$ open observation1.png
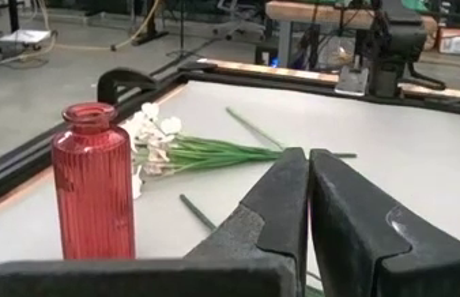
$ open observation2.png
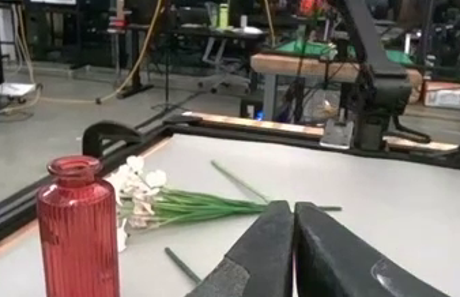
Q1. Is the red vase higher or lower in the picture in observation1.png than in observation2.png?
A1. Higher

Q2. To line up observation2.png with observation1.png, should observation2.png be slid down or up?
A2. Up

